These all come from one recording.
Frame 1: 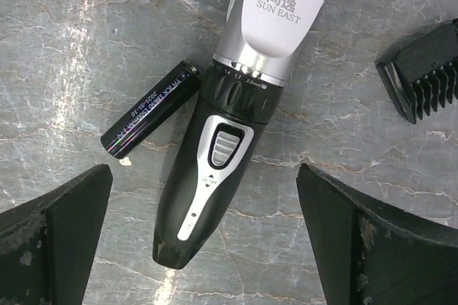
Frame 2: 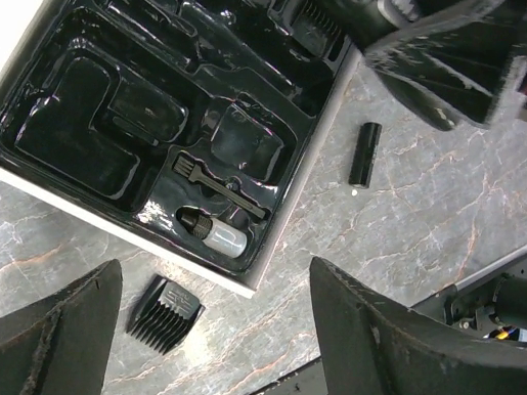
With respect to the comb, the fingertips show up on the right side of the frame.
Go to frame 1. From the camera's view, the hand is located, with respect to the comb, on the left.
